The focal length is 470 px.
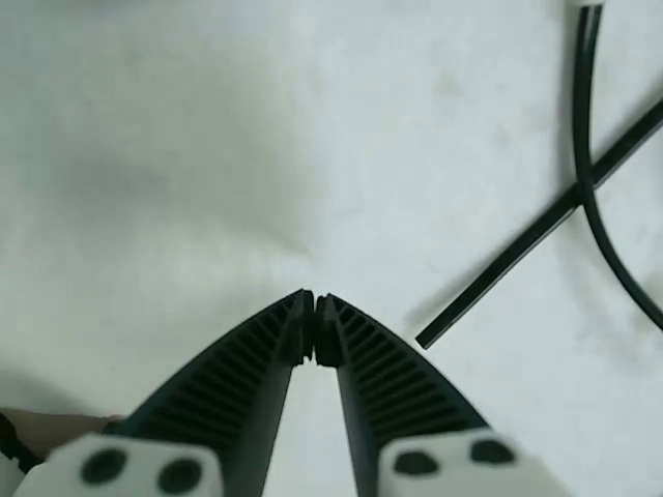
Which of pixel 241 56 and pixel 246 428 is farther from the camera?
pixel 241 56

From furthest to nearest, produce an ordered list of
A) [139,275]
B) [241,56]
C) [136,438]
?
[139,275], [241,56], [136,438]

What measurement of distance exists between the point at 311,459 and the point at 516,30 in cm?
16.1

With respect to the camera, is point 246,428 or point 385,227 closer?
point 246,428

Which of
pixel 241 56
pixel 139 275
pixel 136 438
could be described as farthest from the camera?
pixel 139 275

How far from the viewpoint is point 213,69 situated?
0.122m

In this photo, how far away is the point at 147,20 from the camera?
0.117 m

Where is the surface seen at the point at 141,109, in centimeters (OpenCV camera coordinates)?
(-4.9, -3.5, 12.6)

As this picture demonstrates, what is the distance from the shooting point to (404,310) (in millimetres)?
152

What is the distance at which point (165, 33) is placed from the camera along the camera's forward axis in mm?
118

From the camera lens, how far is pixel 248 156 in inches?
5.17

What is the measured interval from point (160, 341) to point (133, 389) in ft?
0.083

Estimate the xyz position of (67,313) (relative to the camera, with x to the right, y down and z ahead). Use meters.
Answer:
(-0.085, 0.024, 0.156)

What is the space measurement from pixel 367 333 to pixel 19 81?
11.2 centimetres

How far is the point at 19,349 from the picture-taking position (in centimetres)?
16.3

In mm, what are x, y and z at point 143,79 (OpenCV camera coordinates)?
(-47, -42, 123)

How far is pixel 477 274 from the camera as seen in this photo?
0.479 feet

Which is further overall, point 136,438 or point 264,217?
point 264,217

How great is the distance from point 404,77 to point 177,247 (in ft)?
0.271

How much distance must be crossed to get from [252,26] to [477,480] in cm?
10.8

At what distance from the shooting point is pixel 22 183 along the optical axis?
0.448ft

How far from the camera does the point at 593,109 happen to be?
0.406 ft

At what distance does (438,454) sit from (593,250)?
98 millimetres
